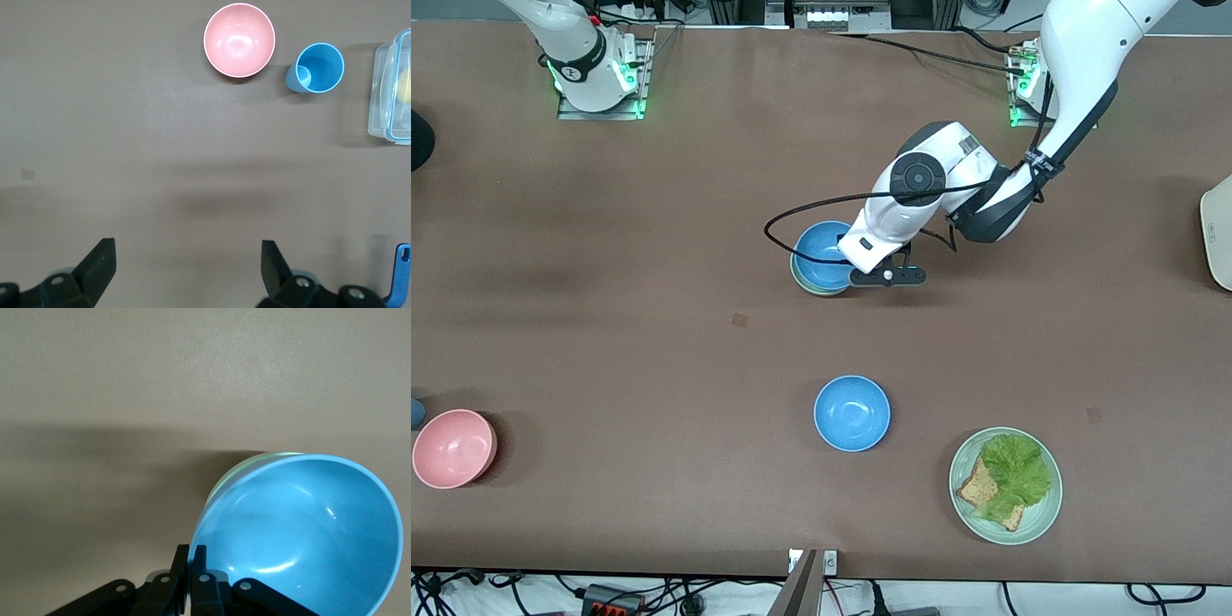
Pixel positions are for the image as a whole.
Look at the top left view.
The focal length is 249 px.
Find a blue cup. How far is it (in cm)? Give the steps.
Pixel: (318, 68)
Edge pixels: (315, 43), (315, 93)
Size in the image = 93 − 43 = 50 px
Real size ≈ 9.2 cm
Depth = focal length × real size / size in the image = 249 × 9.2 / 50 = 45.8 cm
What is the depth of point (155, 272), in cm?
58.3
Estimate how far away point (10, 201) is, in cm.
56.5
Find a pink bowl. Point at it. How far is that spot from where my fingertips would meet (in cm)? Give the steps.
Where the fingertips would meet: at (190, 245), depth ≈ 16.4 cm
Pink bowl: at (239, 39), depth ≈ 50.2 cm
Ahead = object depth − fingertip depth = 50.2 − 16.4 = 33.8 cm
Right of the fingertips ≈ 7.7 cm
Down from the fingertips ≈ -29.3 cm
Total distance = √(ahead² + right² + down²) = √(33.8² + 7.7² + (-29.3)²) = 45.4 cm
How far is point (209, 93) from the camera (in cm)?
53.1
